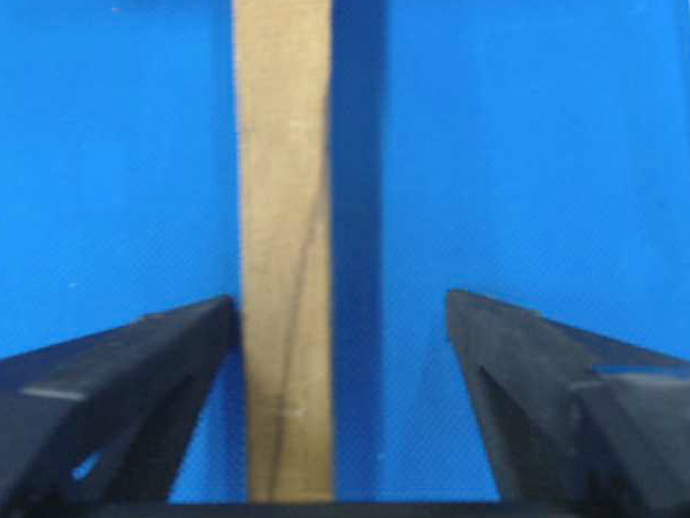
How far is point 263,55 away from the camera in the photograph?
0.14m

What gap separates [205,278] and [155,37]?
60 mm

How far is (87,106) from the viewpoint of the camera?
0.17 meters

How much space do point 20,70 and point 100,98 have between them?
20mm

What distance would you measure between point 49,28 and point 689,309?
16.1 cm

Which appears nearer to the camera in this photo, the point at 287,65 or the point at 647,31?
the point at 287,65

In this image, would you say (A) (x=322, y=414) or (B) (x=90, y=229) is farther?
(B) (x=90, y=229)

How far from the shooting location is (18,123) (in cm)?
16.6

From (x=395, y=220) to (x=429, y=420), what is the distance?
45 millimetres

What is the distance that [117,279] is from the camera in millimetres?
159

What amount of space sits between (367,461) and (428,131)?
7.6cm

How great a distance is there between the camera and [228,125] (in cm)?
16.7

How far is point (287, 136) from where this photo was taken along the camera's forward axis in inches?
5.36

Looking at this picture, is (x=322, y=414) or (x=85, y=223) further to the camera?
(x=85, y=223)

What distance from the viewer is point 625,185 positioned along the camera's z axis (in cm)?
16.7

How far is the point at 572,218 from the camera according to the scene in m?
0.17

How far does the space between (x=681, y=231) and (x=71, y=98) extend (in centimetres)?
14.4

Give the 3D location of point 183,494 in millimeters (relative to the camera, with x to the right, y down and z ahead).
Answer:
(-33, 48, 148)

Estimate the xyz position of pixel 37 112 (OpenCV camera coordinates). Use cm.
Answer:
(-7.1, -3.4, 16.7)

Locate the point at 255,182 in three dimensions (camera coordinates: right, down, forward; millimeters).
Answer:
(-17, -14, 136)

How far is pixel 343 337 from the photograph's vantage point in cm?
15.7
